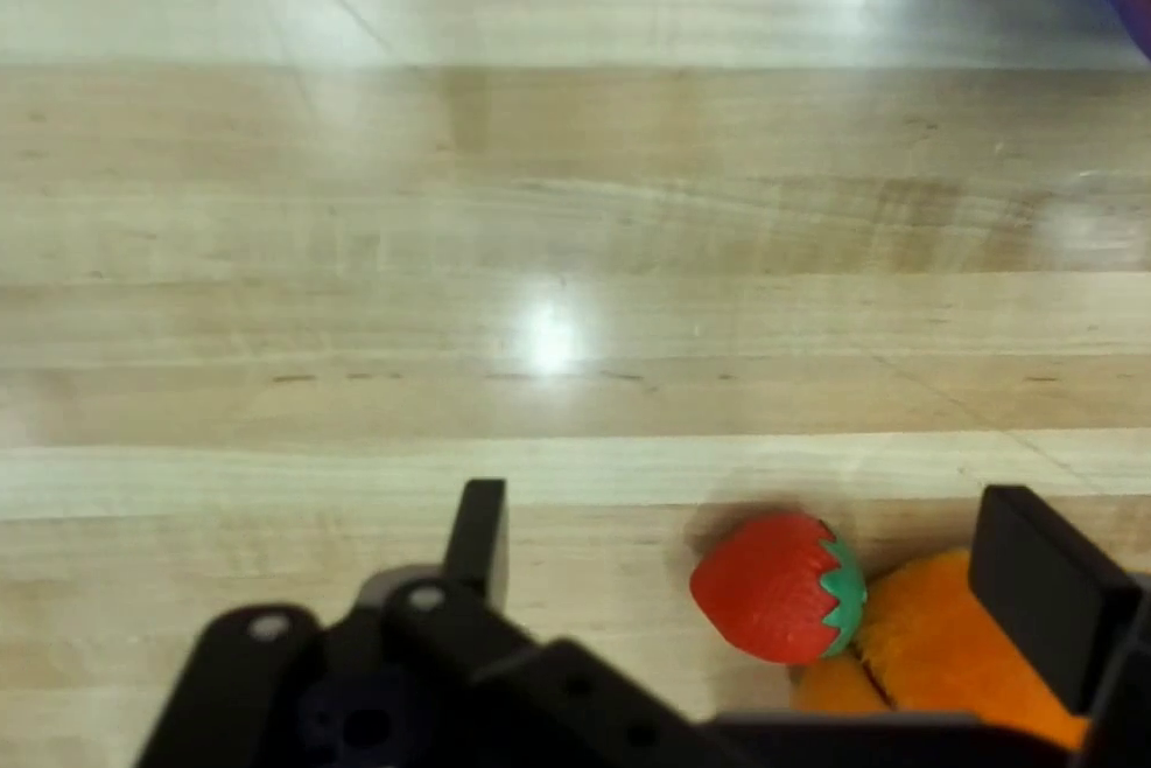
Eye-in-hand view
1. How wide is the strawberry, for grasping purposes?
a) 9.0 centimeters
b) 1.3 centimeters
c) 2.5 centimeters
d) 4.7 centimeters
d)
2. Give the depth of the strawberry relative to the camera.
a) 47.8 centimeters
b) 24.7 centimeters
b)
